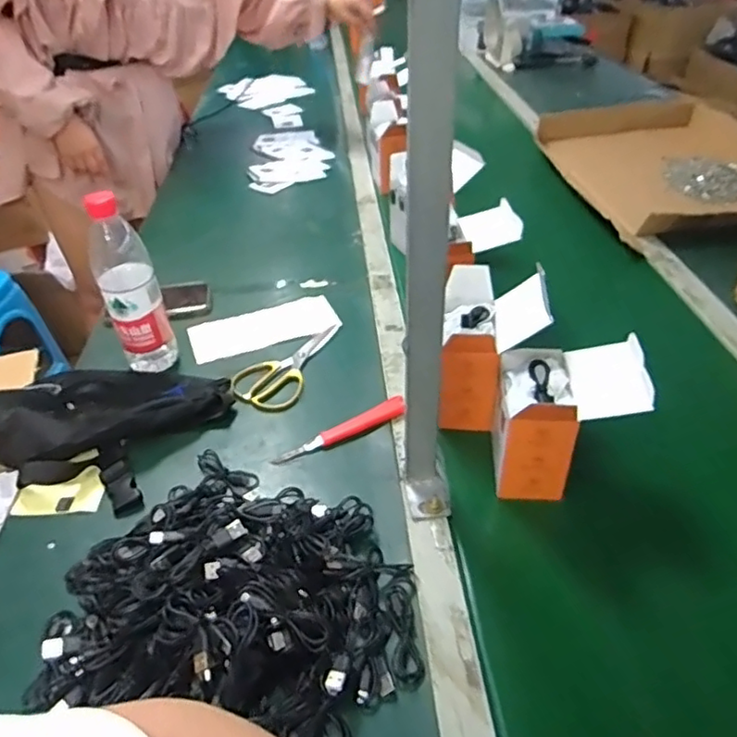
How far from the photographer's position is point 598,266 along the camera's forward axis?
97.2 cm

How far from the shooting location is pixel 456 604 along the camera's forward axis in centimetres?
51.7

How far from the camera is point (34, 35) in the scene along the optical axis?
112.0 cm

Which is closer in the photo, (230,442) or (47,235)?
(230,442)

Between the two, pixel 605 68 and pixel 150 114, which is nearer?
pixel 150 114

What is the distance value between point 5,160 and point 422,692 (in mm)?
1316

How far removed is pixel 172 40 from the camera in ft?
4.049

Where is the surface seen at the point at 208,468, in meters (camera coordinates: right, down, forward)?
(-0.167, 0.105, 0.638)

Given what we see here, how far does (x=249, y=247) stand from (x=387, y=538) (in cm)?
63.1

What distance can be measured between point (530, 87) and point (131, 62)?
1173 millimetres

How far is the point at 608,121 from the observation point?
54.78 inches

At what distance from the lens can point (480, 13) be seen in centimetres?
197.3

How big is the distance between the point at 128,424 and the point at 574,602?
0.513m

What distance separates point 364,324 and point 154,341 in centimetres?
27.2

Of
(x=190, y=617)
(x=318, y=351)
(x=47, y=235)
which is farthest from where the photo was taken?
(x=47, y=235)

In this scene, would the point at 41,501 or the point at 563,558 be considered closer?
the point at 41,501

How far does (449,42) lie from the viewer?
38.7 cm

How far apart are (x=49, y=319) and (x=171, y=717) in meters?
1.775

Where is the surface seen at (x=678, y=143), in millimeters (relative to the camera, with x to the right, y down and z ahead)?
(664, -483, 1304)

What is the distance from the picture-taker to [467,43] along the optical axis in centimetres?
203.9

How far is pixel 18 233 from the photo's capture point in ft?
5.868

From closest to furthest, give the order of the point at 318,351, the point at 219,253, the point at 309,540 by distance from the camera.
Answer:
the point at 309,540 → the point at 318,351 → the point at 219,253

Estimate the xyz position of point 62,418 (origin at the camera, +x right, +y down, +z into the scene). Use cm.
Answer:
(-35.2, 5.7, 69.9)
